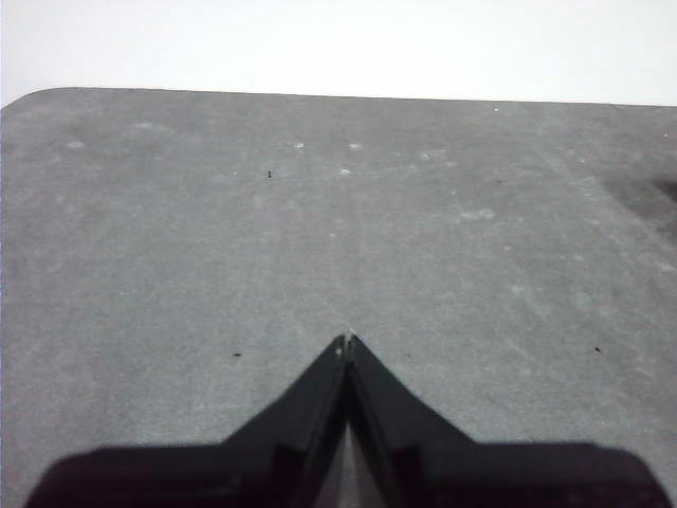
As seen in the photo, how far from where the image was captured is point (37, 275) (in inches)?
12.96

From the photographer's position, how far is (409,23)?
26.05 inches

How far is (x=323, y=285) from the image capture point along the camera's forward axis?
1.104 feet

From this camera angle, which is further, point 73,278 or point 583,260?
point 583,260

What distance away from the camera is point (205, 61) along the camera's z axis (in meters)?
0.68

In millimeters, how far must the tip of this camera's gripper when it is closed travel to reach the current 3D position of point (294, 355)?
154

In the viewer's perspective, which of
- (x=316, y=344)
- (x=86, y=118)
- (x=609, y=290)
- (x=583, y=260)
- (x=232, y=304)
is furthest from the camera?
(x=86, y=118)

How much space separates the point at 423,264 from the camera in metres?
0.36

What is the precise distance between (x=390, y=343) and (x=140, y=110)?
49.4cm

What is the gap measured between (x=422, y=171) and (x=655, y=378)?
293mm

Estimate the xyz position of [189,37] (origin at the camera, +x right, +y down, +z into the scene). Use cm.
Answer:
(-21.3, -29.5, 65.7)

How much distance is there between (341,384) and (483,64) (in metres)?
0.69

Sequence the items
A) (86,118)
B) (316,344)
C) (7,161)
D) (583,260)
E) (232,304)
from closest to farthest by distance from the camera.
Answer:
1. (316,344)
2. (232,304)
3. (583,260)
4. (7,161)
5. (86,118)

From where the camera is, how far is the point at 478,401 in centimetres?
25.9

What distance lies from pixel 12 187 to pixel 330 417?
45.3 centimetres

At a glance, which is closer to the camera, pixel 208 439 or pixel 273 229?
pixel 208 439

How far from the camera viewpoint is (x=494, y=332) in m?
0.30

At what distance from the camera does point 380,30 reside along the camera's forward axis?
0.66 metres

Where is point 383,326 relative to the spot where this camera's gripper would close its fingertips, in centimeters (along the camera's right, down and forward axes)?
(2.3, 1.9, 17.1)

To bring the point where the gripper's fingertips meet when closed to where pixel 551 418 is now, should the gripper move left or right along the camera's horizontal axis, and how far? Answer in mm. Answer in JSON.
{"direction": "right", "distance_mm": 107}

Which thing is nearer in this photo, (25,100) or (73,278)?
(73,278)

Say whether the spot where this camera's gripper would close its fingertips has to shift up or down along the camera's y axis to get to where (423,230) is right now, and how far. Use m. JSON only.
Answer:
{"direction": "up", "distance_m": 0.048}

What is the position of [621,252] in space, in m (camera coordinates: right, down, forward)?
(0.222, -0.002, 0.391)

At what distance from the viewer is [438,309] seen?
321mm

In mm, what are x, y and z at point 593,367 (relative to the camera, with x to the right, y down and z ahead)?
(145, 67, 284)

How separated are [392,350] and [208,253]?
0.528ft

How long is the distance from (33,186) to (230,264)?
22.1cm
